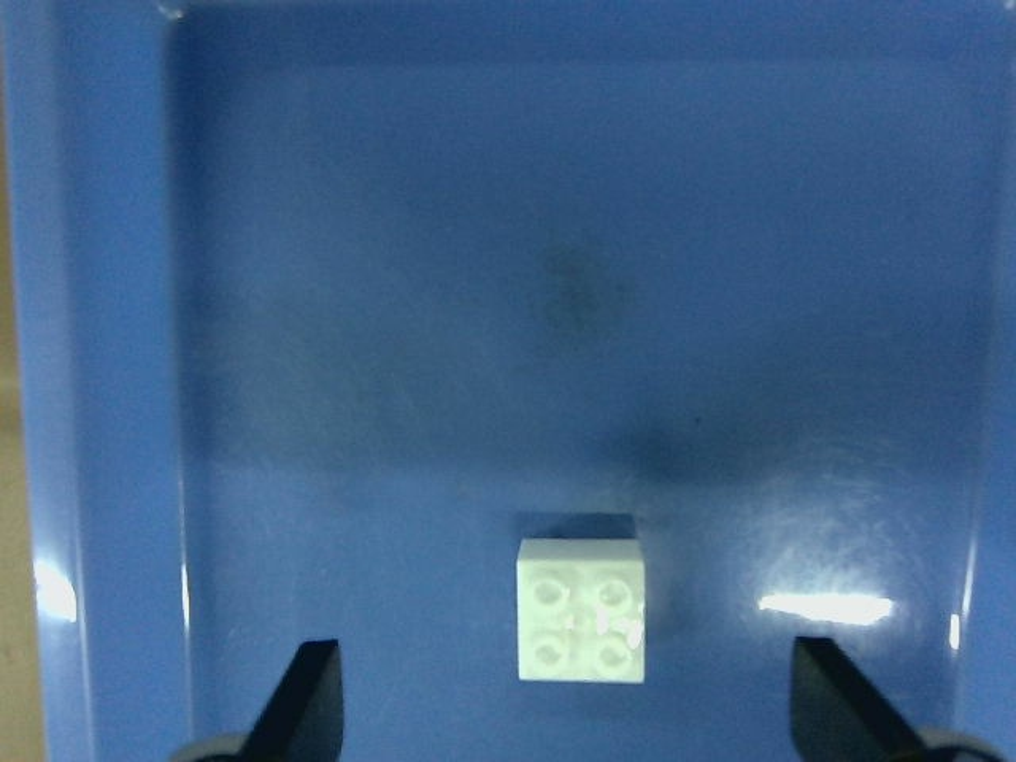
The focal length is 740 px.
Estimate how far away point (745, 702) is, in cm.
22.4
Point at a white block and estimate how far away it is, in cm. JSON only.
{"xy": [580, 586], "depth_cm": 20.2}
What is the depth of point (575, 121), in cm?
20.9
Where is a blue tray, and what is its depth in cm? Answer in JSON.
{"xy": [404, 289], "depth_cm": 21.8}
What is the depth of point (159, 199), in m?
0.21
